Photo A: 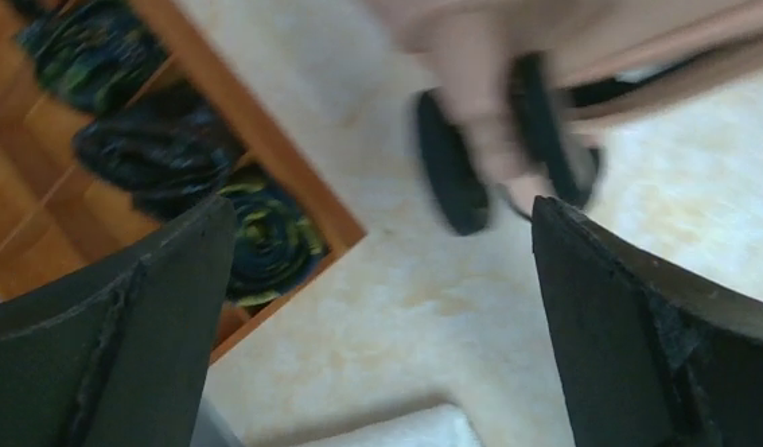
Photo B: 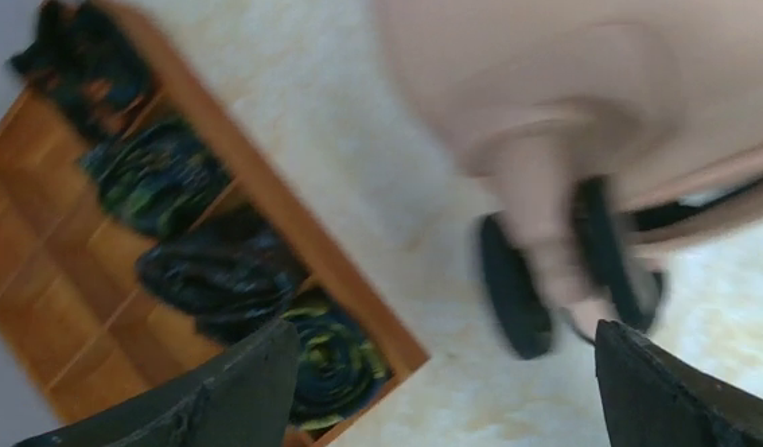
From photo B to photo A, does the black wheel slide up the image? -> yes
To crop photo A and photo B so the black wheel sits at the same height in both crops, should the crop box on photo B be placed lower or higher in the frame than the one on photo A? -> lower
